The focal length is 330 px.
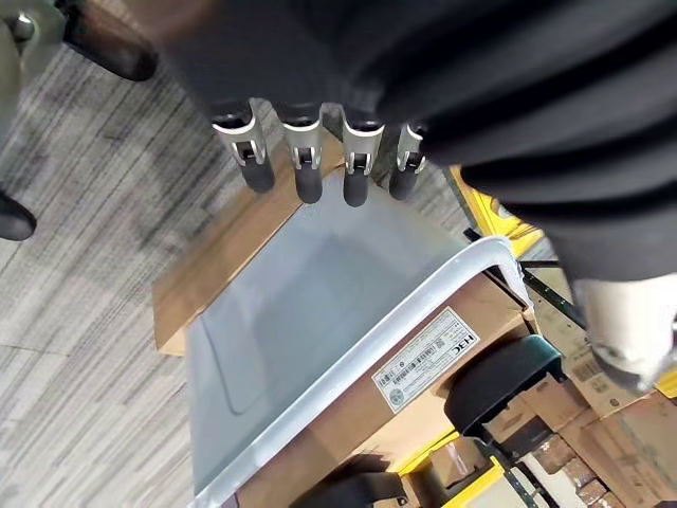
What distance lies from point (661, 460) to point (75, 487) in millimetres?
2150

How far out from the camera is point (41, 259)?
604 millimetres

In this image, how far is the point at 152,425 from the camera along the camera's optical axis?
1.035 m

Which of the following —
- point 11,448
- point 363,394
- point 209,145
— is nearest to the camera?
point 363,394

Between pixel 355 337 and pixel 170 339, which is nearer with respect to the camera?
pixel 355 337

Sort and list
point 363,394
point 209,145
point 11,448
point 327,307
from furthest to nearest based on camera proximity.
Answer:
point 11,448
point 209,145
point 327,307
point 363,394

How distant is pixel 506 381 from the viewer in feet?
1.128

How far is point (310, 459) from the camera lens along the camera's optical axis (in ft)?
1.316

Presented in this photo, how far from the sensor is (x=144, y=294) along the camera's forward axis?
2.413 feet

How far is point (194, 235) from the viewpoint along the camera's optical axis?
0.698m

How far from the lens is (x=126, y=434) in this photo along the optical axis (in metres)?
1.005

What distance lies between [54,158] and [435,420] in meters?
0.684

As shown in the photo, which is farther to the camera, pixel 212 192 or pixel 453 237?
pixel 212 192

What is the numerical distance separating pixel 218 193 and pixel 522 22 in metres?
0.690

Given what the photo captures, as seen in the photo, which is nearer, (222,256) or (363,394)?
(363,394)

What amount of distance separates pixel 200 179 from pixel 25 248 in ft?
1.055

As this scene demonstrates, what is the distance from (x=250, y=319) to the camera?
1.813 ft

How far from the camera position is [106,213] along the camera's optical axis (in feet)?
1.972

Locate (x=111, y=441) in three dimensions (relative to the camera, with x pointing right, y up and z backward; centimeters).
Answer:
(-70.9, -51.5, -99.6)

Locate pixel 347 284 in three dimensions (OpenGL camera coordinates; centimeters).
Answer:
(0.1, -1.8, -46.8)

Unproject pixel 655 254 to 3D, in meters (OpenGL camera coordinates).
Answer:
(0.059, 0.003, -0.063)

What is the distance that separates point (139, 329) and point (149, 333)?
29 mm

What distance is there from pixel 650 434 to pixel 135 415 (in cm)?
184.3
